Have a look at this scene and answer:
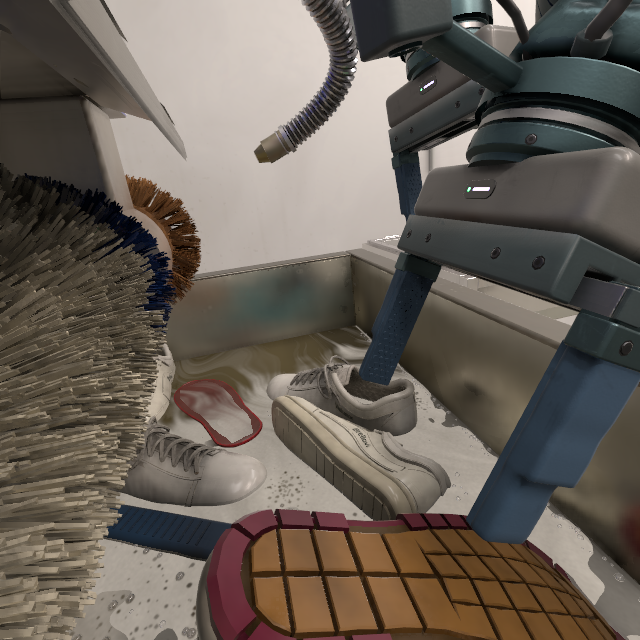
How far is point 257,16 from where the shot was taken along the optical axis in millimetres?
1048

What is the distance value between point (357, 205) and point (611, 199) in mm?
1241

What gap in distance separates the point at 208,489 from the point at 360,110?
47.15 inches

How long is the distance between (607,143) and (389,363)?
0.153 meters

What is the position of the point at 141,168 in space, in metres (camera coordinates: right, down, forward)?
(-0.525, -0.446, 1.089)

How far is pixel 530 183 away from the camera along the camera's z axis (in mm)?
131

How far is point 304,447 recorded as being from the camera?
1.478 feet

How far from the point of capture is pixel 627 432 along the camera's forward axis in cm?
27.6

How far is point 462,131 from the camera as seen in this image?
0.315m

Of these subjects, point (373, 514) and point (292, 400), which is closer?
point (373, 514)

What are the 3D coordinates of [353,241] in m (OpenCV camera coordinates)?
(0.120, -0.282, 1.330)

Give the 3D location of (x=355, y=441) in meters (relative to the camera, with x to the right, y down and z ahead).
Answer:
(0.041, 0.142, 0.431)

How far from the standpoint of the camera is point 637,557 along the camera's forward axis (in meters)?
0.287

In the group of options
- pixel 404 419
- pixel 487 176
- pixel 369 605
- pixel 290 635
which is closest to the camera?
pixel 487 176

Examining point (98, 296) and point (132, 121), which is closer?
point (98, 296)

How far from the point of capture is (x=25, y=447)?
0.215 ft

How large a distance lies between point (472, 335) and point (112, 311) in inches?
16.08

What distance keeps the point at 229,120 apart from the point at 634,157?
1202 millimetres

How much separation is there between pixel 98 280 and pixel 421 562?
253 millimetres

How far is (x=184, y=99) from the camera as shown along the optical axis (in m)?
1.064

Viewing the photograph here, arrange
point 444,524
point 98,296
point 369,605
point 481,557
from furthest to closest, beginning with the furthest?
point 444,524
point 481,557
point 369,605
point 98,296

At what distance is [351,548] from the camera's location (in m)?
0.235
